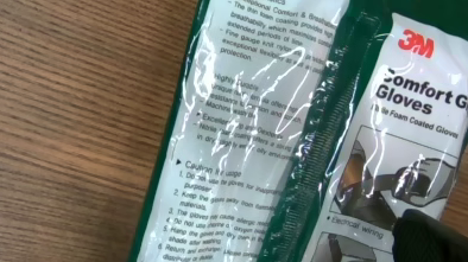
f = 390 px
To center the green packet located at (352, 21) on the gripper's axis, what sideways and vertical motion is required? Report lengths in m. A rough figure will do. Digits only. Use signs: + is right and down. [0.06, -0.03]
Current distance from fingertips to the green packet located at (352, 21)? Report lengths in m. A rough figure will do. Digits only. 0.11
